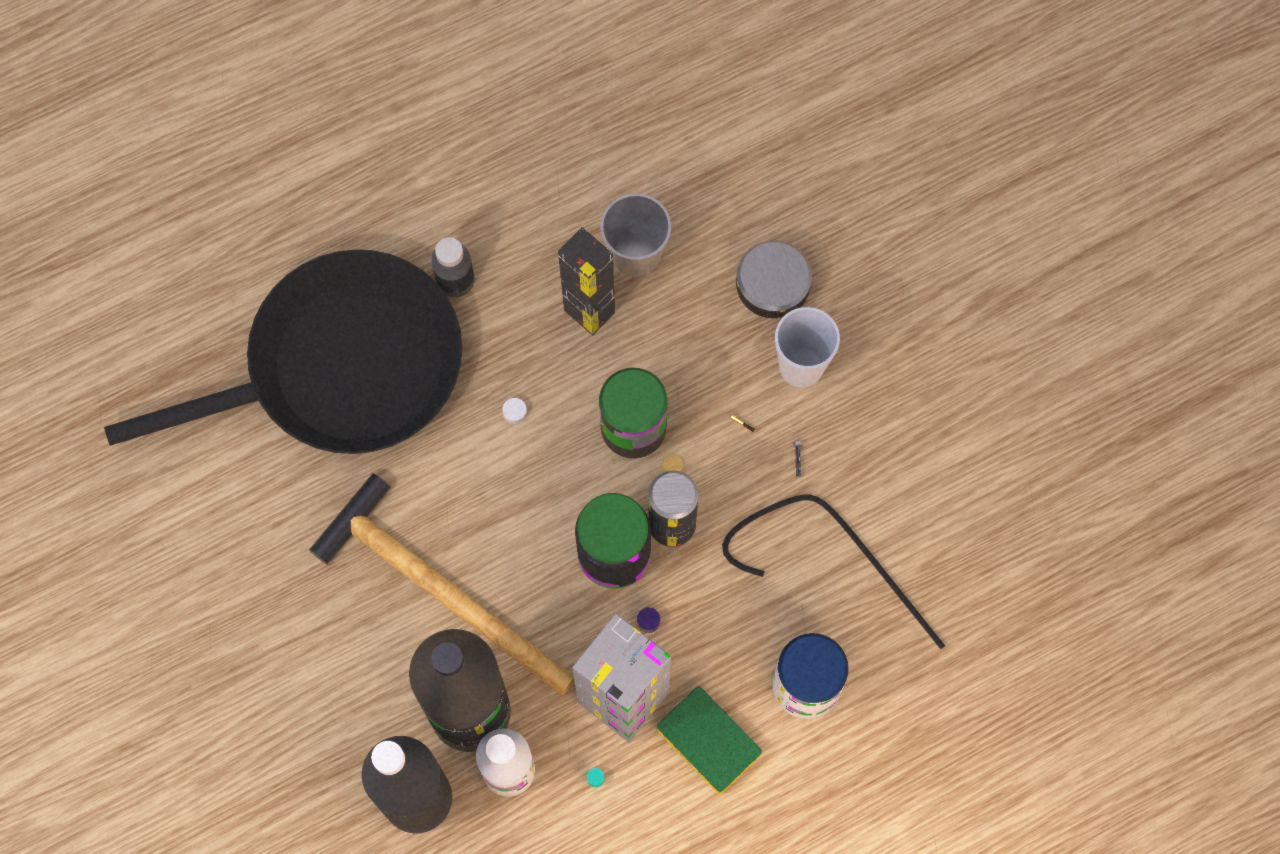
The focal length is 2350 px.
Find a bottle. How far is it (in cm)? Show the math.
Location: (407, 784)
Edges: (375, 804), (439, 765)
Size in pixels = sqrt((439 - 375)^2 + (804 - 765)^2) = 75 px
True size ≈ 7.3 cm
Depth = focal length * true size / size in pixels = 2350 * 7.3 / 75 = 228.7 cm
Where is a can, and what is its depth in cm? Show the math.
Location: (633, 412)
Edges: (600, 413), (666, 413)
Size in pixels = 666 - 600 = 66 px
True size ≈ 7.1 cm
Depth = focal length * true size / size in pixels = 2350 * 7.1 / 66 = 252.8 cm
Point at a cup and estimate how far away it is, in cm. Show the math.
Location: (805, 345)
Edges: (807, 307), (807, 386)
Size in pixels = 386 - 307 = 79 px
True size ≈ 8.9 cm
Depth = focal length * true size / size in pixels = 2350 * 8.9 / 79 = 264.7 cm
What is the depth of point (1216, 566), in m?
2.591
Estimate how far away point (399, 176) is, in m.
2.724
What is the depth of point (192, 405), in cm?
258.6
